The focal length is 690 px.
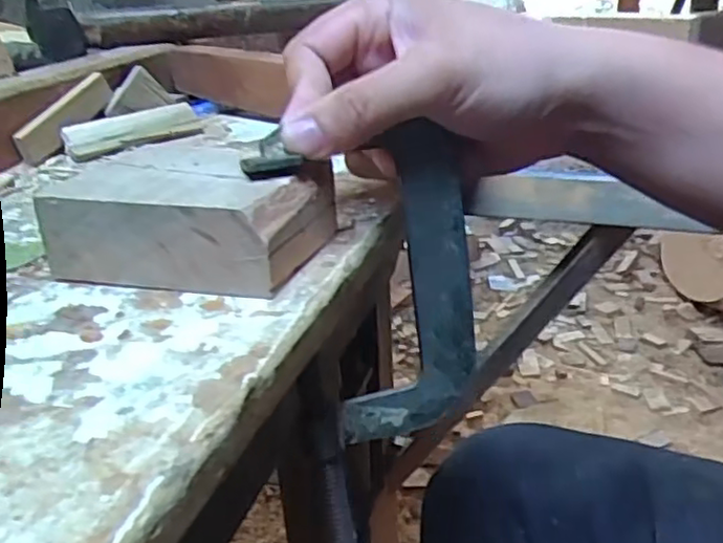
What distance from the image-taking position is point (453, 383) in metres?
0.31

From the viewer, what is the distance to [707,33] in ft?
7.88

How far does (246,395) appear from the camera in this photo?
0.20m

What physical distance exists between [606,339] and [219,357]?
151.2 cm

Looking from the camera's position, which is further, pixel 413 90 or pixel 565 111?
pixel 565 111

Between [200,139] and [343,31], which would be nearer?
[343,31]

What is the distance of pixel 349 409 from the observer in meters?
0.30

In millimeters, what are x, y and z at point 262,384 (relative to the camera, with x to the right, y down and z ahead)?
(-29, 33, 203)

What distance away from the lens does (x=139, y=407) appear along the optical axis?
19.3cm

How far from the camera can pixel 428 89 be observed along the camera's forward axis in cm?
25.0

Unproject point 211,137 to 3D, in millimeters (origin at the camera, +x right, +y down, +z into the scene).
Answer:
(-101, -89, 464)

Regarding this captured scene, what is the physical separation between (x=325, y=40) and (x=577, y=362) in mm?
1358

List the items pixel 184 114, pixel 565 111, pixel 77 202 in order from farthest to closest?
1. pixel 184 114
2. pixel 565 111
3. pixel 77 202

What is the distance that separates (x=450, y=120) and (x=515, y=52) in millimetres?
36

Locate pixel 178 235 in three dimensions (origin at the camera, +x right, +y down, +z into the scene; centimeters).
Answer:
(-6.4, -1.3, 24.5)

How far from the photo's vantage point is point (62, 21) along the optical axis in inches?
19.86

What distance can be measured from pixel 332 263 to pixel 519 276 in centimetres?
168.9

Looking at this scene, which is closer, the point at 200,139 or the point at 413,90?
the point at 413,90

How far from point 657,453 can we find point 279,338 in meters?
0.37

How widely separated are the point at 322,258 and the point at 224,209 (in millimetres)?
54

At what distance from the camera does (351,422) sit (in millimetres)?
304

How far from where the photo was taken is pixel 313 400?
30.1cm

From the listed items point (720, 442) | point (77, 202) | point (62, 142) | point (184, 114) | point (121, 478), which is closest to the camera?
point (121, 478)
